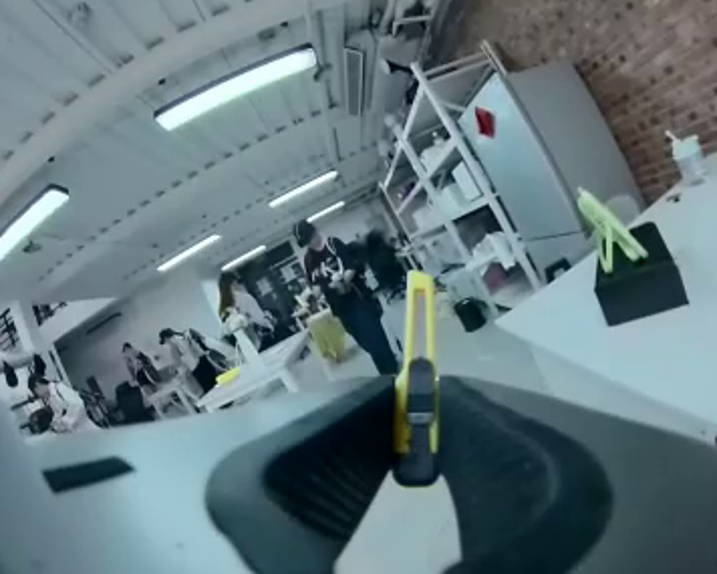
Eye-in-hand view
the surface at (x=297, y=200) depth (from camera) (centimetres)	480.0
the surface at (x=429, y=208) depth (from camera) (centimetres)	296.9
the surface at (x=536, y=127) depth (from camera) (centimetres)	111.5
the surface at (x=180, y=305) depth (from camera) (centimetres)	508.1
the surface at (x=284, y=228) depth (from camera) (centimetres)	496.9
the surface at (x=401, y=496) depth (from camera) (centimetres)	139.6
